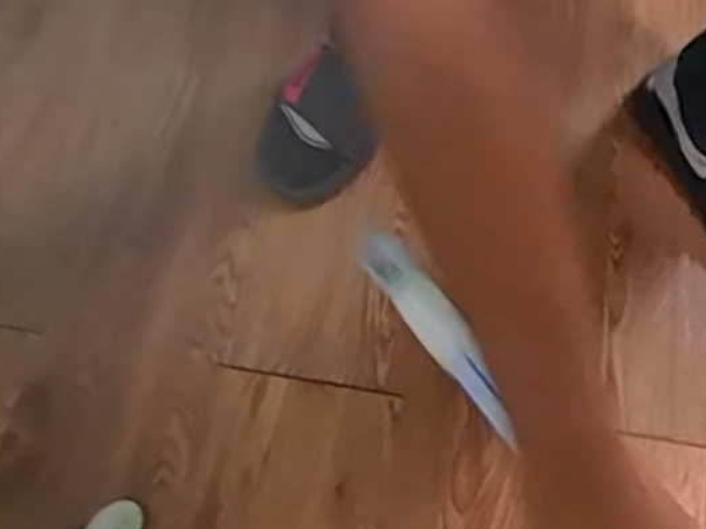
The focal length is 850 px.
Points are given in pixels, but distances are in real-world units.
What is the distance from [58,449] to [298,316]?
0.25m

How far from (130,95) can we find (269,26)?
18.3 cm

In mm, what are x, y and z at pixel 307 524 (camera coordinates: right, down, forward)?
(-39, 220, 716)

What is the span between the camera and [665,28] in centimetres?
98.1

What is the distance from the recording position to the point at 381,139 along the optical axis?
0.88m

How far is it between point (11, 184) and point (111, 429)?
34.8 cm

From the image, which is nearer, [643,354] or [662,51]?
[643,354]

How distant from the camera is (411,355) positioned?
2.555ft

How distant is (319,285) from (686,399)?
0.35 metres

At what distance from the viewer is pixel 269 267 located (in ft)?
2.72

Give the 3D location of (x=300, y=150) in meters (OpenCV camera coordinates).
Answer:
(-0.052, -0.113, 0.848)

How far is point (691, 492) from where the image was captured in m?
0.72

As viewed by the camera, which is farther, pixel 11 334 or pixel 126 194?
pixel 126 194

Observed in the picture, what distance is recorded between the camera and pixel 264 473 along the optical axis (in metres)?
0.73

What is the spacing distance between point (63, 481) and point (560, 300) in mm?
536

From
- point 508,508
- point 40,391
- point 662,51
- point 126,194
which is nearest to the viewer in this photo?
point 508,508

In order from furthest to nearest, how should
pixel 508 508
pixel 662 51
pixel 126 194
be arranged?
pixel 662 51 > pixel 126 194 > pixel 508 508

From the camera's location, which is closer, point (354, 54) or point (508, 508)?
point (508, 508)

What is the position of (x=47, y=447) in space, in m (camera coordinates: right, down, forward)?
(-0.280, 0.168, 0.778)

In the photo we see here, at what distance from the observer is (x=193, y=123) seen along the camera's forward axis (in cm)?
93.3

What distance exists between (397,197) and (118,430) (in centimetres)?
35.0

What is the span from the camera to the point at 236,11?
976 mm

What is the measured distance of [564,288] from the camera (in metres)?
0.93
